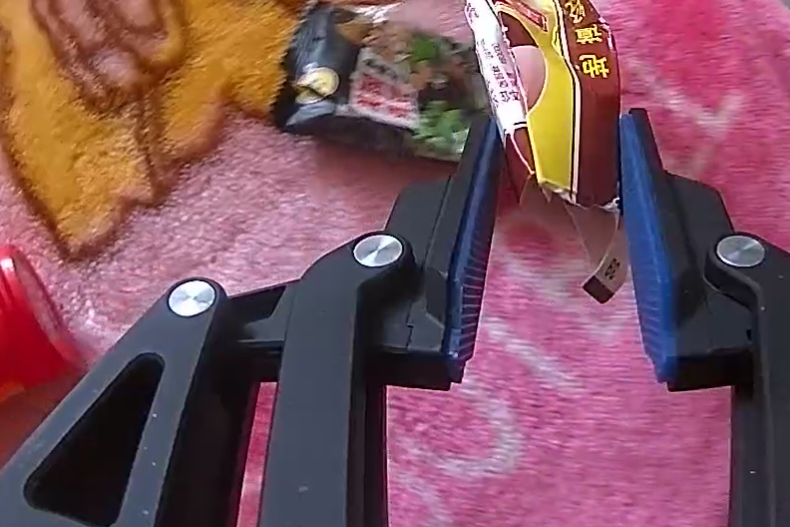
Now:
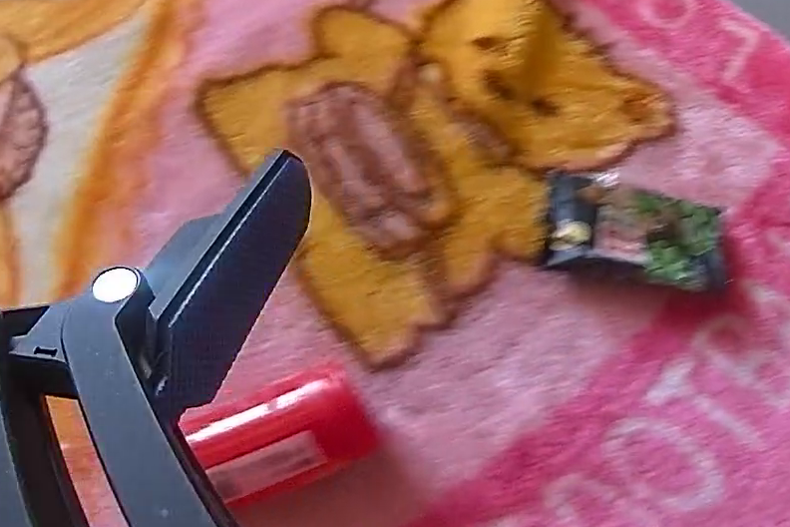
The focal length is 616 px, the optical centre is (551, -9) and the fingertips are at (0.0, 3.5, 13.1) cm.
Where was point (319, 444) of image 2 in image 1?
out of view
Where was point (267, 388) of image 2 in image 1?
out of view
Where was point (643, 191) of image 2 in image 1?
[423, 33]
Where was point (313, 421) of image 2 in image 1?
out of view
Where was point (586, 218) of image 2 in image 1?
[340, 62]
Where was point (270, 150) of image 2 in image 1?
out of view
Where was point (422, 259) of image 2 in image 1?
[138, 111]
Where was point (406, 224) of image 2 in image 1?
[125, 65]
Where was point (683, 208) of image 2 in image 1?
[474, 59]
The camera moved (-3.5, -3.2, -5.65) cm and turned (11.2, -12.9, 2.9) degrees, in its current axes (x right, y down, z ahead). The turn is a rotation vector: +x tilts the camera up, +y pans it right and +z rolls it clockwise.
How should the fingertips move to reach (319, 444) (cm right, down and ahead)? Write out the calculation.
Match in image 1: out of view, so can't triangulate
Estimated depth: about 13.5 cm
Right of the camera: about -6.8 cm
Down from the camera: about 13.3 cm
Offset = (right, down, depth) - fingertips = (-6.8, 13.3, 13.5) - (0.0, 3.5, 13.1) = (-6.8, 9.8, 0.4) cm
Between the fingers? no
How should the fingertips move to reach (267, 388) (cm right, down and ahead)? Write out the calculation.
Match in image 1: out of view, so can't triangulate
Estimated depth: about 14.9 cm
Right of the camera: about -8.9 cm
Down from the camera: about 12.5 cm
Offset = (right, down, depth) - fingertips = (-8.9, 12.5, 14.9) - (0.0, 3.5, 13.1) = (-8.9, 9.0, 1.8) cm
Between the fingers? no
